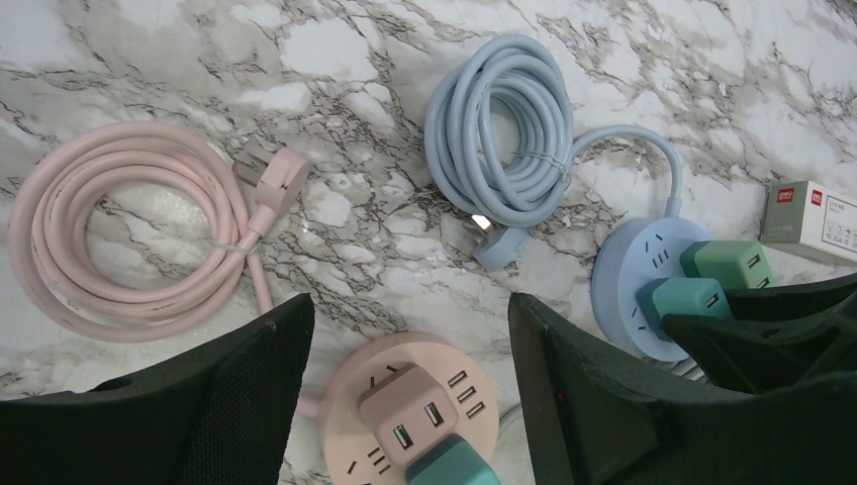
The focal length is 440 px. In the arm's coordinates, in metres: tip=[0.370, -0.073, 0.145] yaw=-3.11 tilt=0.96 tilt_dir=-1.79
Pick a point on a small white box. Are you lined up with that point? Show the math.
Small white box: at (811, 214)
Spot straight below the gripper: (348, 285)
Offset right in the image ≈ 0.384 m
Offset up in the image ≈ 0.054 m
Image right, in the arm's axes = (cos(yaw), sin(yaw)) = (cos(-3.11), sin(-3.11)) = (-1.000, -0.032)
Image up, in the arm's axes = (-sin(yaw), cos(yaw)) = (0.032, -1.000)
Move = offset right × image right + offset up × image up = 0.384 × (-1.000, -0.032) + 0.054 × (0.032, -1.000) = (-0.382, -0.066) m
New position = tip + move = (0.370, -0.073) + (-0.382, -0.066) = (-0.012, -0.139) m
Distance to move = √((-0.382)² + (-0.066)²) = 0.388 m
Lined up (within 0.02 m)? 0.388 ≥ 0.02, so no
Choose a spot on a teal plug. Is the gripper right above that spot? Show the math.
Teal plug: at (670, 295)
Spot straight below the gripper: (348, 285)
Offset right in the image ≈ 0.199 m
Offset up in the image ≈ -0.008 m
Image right, in the arm's axes = (cos(yaw), sin(yaw)) = (cos(-3.11), sin(-3.11)) = (-1.000, -0.032)
Image up, in the arm's axes = (-sin(yaw), cos(yaw)) = (0.032, -1.000)
Move = offset right × image right + offset up × image up = 0.199 × (-1.000, -0.032) + (-0.008) × (0.032, -1.000) = (-0.199, 0.002) m
New position = tip + move = (0.370, -0.073) + (-0.199, 0.002) = (0.171, -0.071) m
Distance to move = √((-0.199)² + 0.002²) = 0.199 m
Lined up (within 0.02 m)? 0.199 ≥ 0.02, so no
